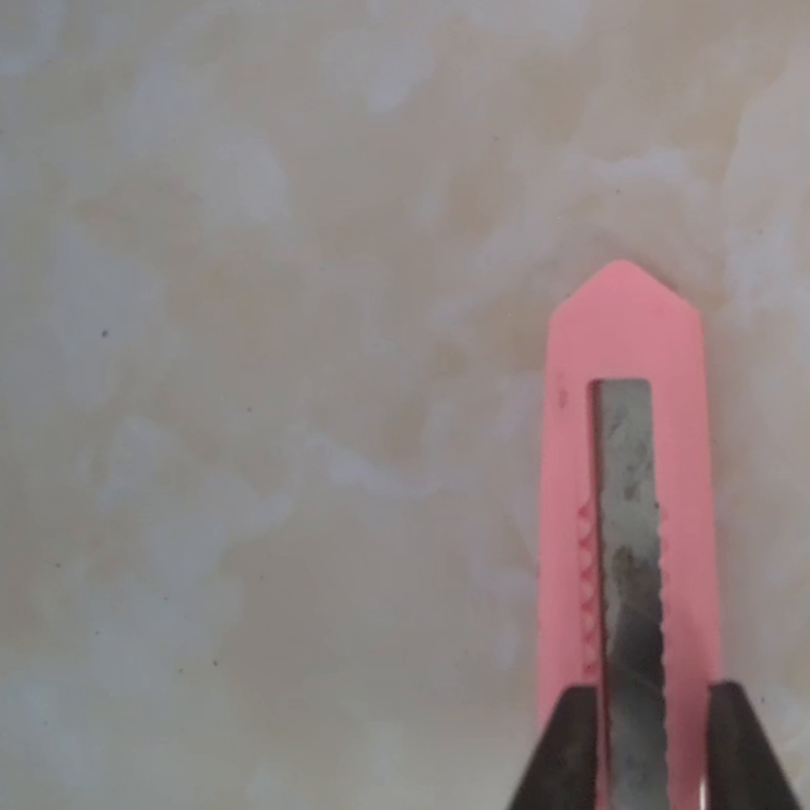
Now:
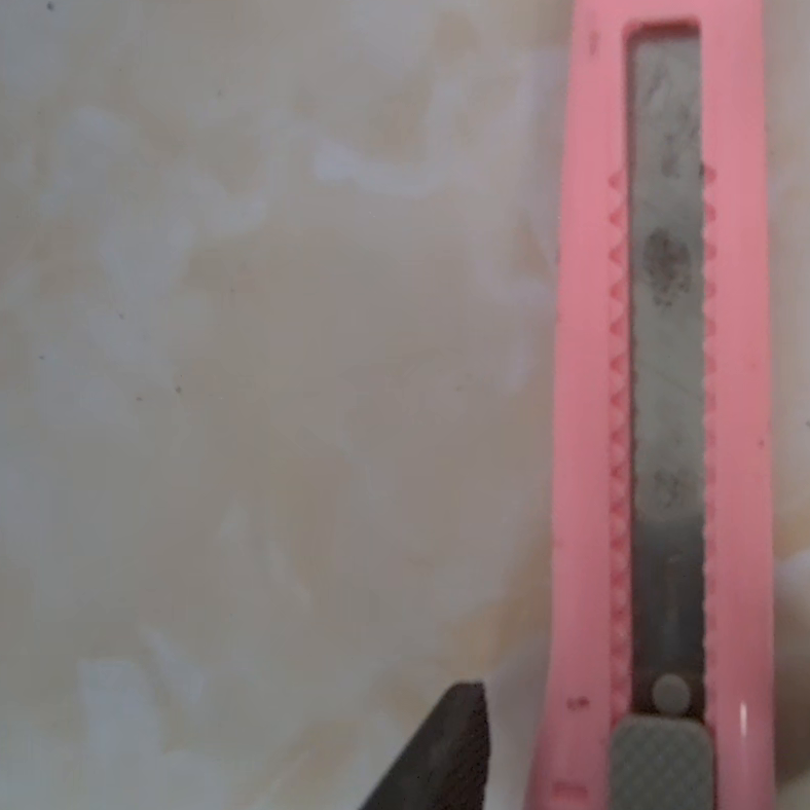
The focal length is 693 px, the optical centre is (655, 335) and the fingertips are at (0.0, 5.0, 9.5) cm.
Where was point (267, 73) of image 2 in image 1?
[289, 392]
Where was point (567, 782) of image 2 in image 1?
out of view
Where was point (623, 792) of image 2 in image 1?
out of view
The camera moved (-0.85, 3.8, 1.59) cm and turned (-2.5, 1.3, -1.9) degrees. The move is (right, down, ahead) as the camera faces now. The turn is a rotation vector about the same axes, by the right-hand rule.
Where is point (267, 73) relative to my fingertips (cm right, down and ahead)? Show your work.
Match in image 1: (289, 392)
Lens distortion: small, but non-square pixels can throw off triangulation
Depth by eye ~ 10.2 cm
Right of the camera ~ -5.7 cm
Down from the camera ~ -3.6 cm
From the fingertips = (right, down, depth) - fingertips = (-5.7, -3.6, 10.2) - (0.0, 5.0, 9.5) = (-5.7, -8.6, 0.7) cm
Would closing now pinch that exact spot? no
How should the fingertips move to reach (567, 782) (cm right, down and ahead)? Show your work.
Match in image 1: out of view, so can't triangulate
Depth by eye ~ 8.9 cm
Right of the camera ~ -1.1 cm
Down from the camera ~ 5.4 cm
From the fingertips = (right, down, depth) - fingertips = (-1.1, 5.4, 8.9) - (0.0, 5.0, 9.5) = (-1.1, 0.4, -0.6) cm
Would closing now pinch that exact spot? yes
